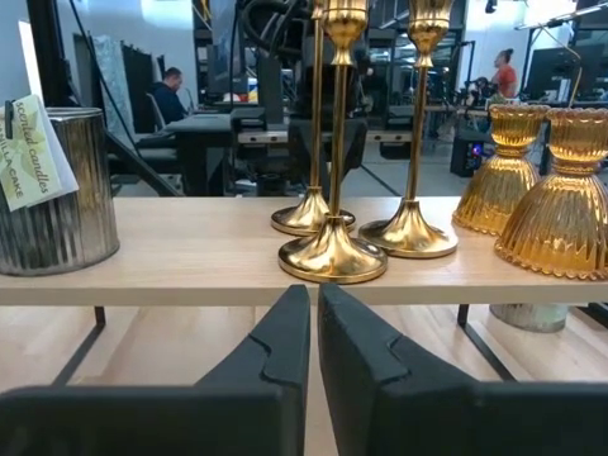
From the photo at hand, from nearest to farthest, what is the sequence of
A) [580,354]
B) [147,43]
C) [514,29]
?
[580,354] < [514,29] < [147,43]

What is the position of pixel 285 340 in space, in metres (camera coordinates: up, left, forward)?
(-0.020, 0.003, 0.072)

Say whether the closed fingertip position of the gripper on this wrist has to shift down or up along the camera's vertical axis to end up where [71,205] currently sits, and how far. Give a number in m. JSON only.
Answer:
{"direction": "up", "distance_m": 0.032}

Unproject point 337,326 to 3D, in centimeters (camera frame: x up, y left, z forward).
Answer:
(-2.0, -0.7, 8.2)

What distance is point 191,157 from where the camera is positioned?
1170mm

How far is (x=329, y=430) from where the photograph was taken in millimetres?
320

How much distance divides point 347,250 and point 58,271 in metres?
0.167

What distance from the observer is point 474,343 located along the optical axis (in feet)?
1.438

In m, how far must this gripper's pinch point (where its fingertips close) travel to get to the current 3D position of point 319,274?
0.122

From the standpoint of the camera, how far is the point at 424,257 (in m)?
0.268

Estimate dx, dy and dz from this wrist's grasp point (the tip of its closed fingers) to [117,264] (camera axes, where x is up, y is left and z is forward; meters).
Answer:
(-0.003, 0.117, 0.135)

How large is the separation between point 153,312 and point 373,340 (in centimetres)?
44.6

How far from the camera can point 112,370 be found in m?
0.367

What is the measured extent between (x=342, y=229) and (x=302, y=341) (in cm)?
17.7

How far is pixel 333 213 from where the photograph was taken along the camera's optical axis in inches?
9.86

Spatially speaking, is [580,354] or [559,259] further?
[580,354]

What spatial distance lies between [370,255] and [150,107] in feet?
15.507

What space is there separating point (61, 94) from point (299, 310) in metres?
0.744

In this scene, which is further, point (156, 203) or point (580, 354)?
point (580, 354)

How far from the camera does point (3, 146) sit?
195 mm

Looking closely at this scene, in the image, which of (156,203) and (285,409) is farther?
(156,203)

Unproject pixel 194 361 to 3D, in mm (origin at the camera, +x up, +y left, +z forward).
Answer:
(-128, 105, 387)

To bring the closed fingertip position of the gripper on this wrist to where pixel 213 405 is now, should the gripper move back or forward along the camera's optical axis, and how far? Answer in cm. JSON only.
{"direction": "back", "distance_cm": 7.5}

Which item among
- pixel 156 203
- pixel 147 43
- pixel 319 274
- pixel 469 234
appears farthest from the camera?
pixel 147 43

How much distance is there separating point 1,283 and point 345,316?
0.220 meters

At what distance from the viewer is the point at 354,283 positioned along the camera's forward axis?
22.9 centimetres

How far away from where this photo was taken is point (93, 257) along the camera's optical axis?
23.9cm
